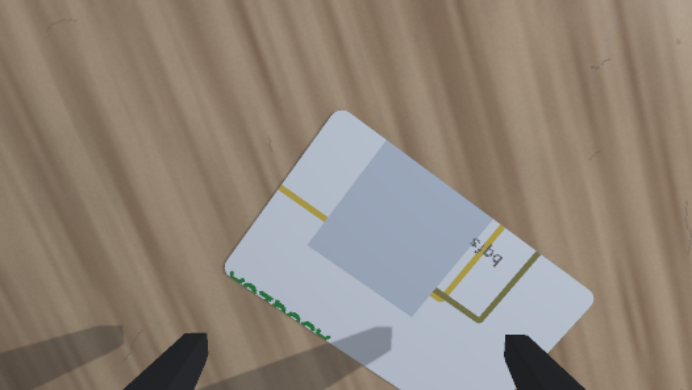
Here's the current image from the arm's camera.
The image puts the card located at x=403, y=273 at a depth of 6 inches.
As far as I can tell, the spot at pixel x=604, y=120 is 6 inches from the camera.
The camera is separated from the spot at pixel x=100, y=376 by 7 inches.
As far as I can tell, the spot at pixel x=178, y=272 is 7 inches from the camera.
